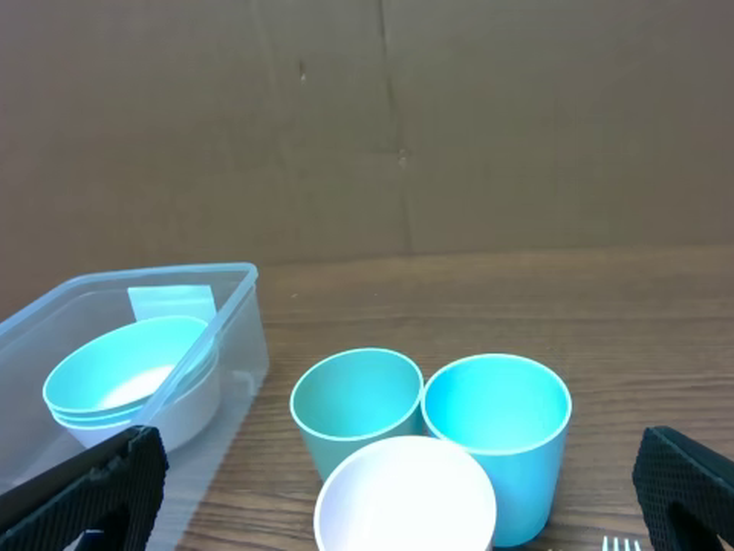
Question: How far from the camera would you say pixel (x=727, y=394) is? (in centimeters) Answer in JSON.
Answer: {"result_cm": 34.1}

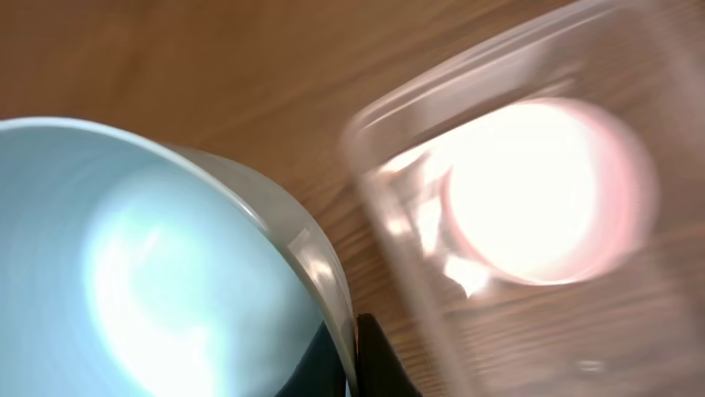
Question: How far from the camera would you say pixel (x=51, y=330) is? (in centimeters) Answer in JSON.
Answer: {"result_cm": 13.0}

